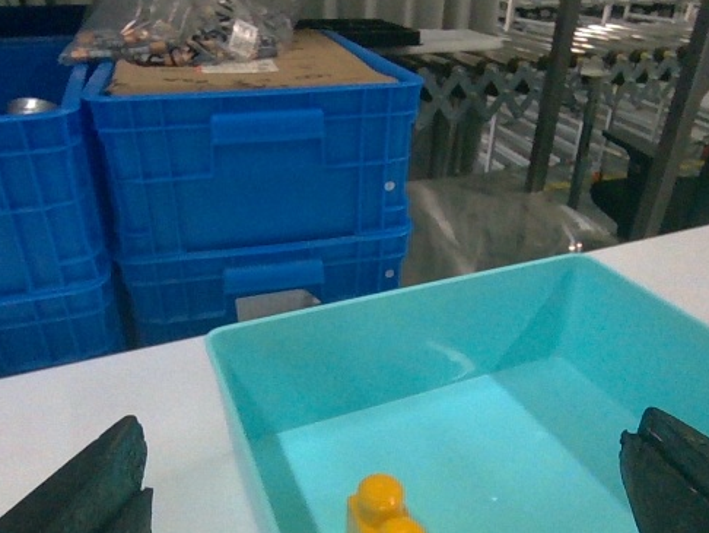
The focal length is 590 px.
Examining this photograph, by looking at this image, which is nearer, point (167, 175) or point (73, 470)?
point (73, 470)

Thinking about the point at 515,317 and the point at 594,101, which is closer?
the point at 515,317

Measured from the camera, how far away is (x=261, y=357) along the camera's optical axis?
405 millimetres

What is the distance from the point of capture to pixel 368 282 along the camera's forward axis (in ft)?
2.201

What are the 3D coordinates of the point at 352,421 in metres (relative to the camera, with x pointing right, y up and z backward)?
(-0.002, -0.119, -0.451)

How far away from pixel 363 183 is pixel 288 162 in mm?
85

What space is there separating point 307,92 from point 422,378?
28.3cm

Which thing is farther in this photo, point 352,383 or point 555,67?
point 555,67

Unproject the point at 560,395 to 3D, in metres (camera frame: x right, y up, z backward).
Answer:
(0.168, -0.105, -0.482)

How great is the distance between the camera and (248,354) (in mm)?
399

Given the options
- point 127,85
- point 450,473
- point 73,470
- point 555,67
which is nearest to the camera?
point 73,470

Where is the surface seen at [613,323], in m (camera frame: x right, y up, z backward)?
(0.203, -0.045, -0.467)

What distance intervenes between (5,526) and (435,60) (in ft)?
5.612

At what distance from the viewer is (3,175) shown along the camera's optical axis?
470 mm

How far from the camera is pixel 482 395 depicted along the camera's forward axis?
0.481 metres

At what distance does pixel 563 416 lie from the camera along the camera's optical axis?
1.510ft

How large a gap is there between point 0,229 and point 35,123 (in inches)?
3.86

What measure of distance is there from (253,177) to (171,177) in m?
0.077

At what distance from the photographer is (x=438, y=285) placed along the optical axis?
17.45 inches

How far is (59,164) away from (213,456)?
272 mm

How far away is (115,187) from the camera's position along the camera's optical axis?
550 mm

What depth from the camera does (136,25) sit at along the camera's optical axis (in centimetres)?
68.5

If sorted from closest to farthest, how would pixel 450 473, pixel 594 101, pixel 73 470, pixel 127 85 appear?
pixel 73 470 → pixel 450 473 → pixel 127 85 → pixel 594 101
